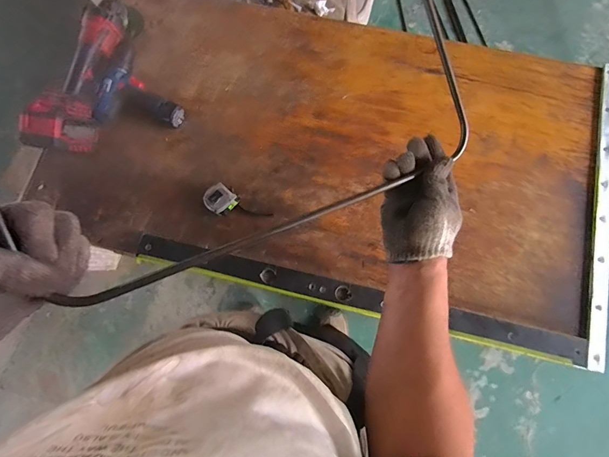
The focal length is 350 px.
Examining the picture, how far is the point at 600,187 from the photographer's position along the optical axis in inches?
26.54

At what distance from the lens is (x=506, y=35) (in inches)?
63.10

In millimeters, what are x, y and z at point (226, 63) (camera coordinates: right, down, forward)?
(-181, -384, 791)

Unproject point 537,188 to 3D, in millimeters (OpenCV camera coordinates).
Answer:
(487, -84, 694)

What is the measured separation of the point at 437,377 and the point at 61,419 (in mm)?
327

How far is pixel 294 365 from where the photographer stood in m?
0.37

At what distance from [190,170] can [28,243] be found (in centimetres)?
45.2

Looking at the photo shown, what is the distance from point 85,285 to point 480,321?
136.3 cm

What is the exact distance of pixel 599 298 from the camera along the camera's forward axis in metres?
0.64

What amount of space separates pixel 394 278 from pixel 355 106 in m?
0.47

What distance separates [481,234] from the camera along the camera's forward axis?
26.84 inches

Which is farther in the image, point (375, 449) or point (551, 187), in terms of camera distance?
point (551, 187)

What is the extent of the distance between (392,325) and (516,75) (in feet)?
2.22

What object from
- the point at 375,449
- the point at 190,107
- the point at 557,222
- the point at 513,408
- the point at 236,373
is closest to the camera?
the point at 236,373

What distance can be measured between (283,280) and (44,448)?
468 mm

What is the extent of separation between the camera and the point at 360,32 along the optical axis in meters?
0.78

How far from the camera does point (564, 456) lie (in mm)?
1338

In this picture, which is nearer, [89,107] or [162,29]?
[89,107]

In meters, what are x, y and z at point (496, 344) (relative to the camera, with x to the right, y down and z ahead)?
(0.354, 0.213, 0.634)

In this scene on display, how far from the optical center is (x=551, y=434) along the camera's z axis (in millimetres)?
1378

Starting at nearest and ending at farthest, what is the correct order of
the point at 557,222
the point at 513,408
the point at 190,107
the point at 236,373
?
the point at 236,373 → the point at 557,222 → the point at 190,107 → the point at 513,408

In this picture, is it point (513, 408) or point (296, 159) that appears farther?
point (513, 408)

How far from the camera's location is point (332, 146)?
73.9 centimetres
